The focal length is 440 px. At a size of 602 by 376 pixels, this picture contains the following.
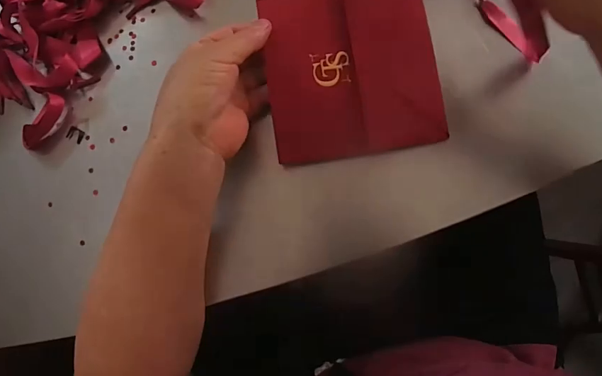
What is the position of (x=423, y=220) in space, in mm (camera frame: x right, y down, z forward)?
(99, 28, 343)

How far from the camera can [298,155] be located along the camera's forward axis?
0.334m

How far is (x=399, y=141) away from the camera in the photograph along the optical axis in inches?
13.26

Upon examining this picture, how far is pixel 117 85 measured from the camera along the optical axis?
37.8 cm

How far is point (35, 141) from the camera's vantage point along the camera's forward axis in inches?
14.52

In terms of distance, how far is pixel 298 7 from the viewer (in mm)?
326

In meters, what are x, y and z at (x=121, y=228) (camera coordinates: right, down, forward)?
(-0.121, 0.029, 0.277)

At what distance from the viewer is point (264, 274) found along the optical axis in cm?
35.2

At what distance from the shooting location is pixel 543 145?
333 millimetres

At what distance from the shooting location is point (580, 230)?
1016 mm

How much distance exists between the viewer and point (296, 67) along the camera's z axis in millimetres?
328
